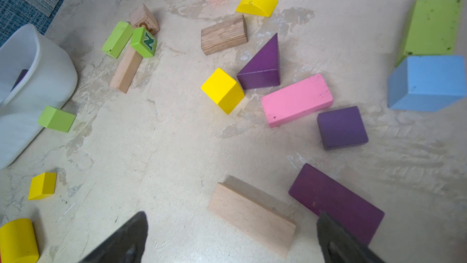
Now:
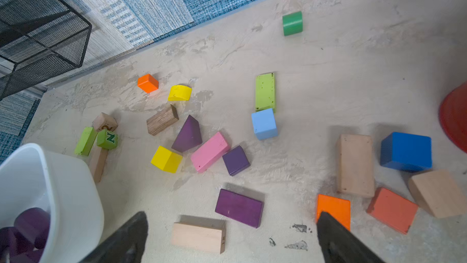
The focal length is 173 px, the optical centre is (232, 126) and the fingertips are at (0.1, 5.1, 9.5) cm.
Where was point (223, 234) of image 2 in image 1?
[295, 232]
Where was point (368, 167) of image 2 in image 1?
out of view
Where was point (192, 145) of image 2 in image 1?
[264, 84]
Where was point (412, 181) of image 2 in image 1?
out of view
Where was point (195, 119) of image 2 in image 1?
[277, 45]
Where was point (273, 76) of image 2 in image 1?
[460, 2]
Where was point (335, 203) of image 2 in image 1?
out of view
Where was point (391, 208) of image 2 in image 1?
out of view
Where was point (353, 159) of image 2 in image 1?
out of view
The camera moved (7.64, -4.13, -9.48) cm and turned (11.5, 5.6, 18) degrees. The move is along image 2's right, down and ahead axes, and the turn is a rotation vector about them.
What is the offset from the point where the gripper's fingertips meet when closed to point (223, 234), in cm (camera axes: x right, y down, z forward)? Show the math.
Match in image 1: (295, 232)
Lens distortion: small
Corrected for the turn = (295, 232) rotated by (-11.5, -5.6, -18) degrees = (322, 254)
Parallax in x = 322 − 223 = 99 px
Pixels from centre = 322 − 232 = 90 px
Depth = (focal length × move right − pixels from centre × move ahead) / parallax = (173 × 7.64 − 90 × (-9.48)) / 99 = (1321.72 − (-853.2)) / 99 = 2174.92 / 99 = 22.0 cm
Right of the camera ≈ -1.2 cm
Down from the camera ≈ 12.8 cm
From the fingertips = (right, down, depth) − fingertips = (-1.2, 12.8, 22.0) − (0.1, 5.1, 9.5) = (-1.3, 7.7, 12.5) cm
Between the fingers? no
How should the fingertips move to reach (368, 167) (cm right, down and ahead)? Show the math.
Match in image 1: out of view, so can't triangulate
Estimated depth ≈ 18.0 cm
Right of the camera ≈ 14.2 cm
Down from the camera ≈ 4.0 cm
From the fingertips = (right, down, depth) − fingertips = (14.2, 4.0, 18.0) − (0.1, 5.1, 9.5) = (14.1, -1.1, 8.5) cm
Between the fingers? no
